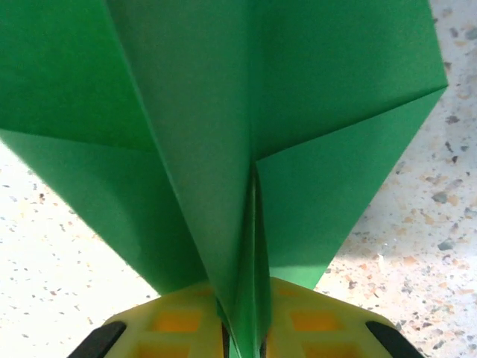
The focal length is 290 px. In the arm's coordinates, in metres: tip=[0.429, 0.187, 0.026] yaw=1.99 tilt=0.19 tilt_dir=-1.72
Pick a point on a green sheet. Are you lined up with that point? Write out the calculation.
Green sheet: at (314, 81)
Where the gripper would land: (243, 290)
Gap right in the image: about 0.017 m
Gap up in the image: about 0.063 m
Image right, in the arm's axes = (cos(yaw), sin(yaw)) = (cos(1.99), sin(1.99)) = (-0.407, 0.913)
Image up, in the arm's axes = (-sin(yaw), cos(yaw)) = (-0.913, -0.407)
Move = gap right * image right + gap up * image up = 0.017 * (-0.407, 0.913) + 0.063 * (-0.913, -0.407) = (-0.064, -0.010) m
New position = tip + move = (0.429, 0.187) + (-0.064, -0.010) = (0.365, 0.177) m
Length of the move = sqrt((-0.064)^2 + (-0.010)^2) = 0.065 m
Lined up (within 0.02 m)? 0.065 >= 0.02, so no
